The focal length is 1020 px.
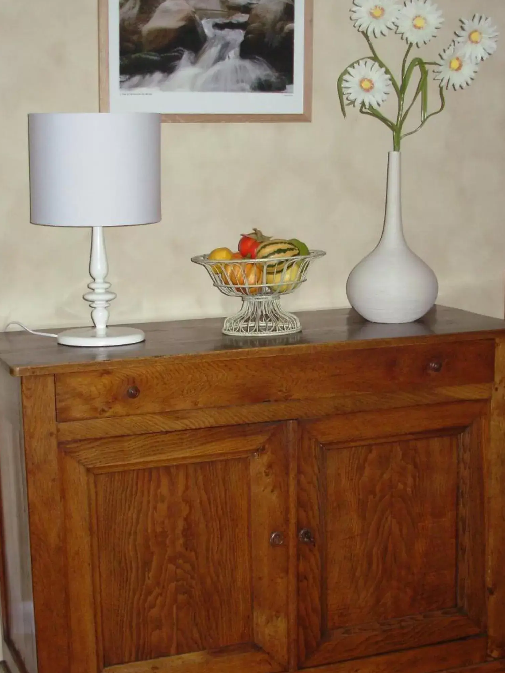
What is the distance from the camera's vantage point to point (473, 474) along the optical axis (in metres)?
2.40

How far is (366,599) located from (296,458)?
0.40 m

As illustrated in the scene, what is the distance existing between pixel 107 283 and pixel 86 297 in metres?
0.12

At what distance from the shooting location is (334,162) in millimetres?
2655

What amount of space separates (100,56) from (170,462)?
975mm

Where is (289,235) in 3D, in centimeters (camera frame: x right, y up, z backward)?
(10, 26, -264)

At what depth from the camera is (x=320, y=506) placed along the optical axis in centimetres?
228

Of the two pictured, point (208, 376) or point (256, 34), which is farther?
point (256, 34)

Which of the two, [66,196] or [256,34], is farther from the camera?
[256,34]

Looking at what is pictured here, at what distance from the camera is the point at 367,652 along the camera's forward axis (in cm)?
235

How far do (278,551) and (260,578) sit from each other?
2.8 inches

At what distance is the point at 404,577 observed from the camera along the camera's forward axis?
2.38 meters

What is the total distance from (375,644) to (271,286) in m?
0.87

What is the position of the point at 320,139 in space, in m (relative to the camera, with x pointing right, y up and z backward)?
(0.18, 0.51, -2.63)

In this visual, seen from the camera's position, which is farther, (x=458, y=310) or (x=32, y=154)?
(x=458, y=310)

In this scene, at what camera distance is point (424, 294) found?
242 cm

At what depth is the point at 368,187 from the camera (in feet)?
8.85

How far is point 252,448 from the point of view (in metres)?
2.20

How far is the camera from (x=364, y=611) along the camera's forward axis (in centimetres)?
235

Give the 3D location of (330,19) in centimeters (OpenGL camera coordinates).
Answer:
(20, 80, -259)

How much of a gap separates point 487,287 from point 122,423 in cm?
125
